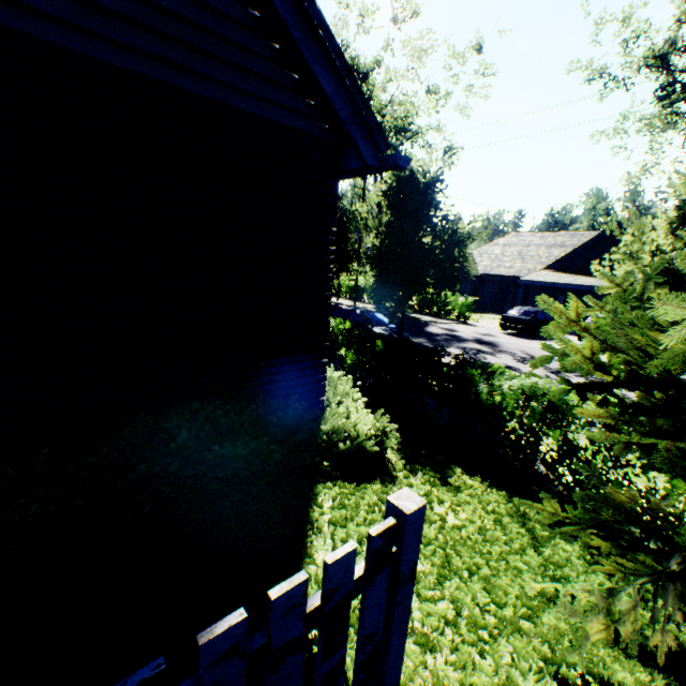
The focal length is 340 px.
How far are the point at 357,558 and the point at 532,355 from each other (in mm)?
15652

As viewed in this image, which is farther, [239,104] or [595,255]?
[595,255]

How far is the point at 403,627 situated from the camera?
1.61m

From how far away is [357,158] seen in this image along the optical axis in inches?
159

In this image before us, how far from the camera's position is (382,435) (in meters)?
5.00

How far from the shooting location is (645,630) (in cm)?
326

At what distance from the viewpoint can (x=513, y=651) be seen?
2.42 m

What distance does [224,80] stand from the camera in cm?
326

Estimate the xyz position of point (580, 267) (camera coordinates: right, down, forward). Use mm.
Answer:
(18819, -5990, 27188)

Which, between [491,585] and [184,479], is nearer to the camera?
[184,479]

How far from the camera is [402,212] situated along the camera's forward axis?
10.8 meters

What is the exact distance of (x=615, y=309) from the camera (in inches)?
165

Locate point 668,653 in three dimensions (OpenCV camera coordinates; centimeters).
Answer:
(278, 265, 293)

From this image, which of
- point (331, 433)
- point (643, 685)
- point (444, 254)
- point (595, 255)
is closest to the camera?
point (643, 685)

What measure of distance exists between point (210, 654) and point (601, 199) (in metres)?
94.8

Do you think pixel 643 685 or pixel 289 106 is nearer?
pixel 643 685

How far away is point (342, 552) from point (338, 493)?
2.72m

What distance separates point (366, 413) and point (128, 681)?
182 inches

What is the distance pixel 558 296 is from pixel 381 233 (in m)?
29.4

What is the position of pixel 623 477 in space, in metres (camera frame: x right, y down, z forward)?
(3.85, 1.85, 4.71)

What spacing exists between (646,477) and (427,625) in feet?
16.2

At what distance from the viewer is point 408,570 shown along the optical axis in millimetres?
1519

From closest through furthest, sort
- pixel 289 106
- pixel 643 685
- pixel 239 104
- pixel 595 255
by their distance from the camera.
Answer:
pixel 643 685 → pixel 239 104 → pixel 289 106 → pixel 595 255
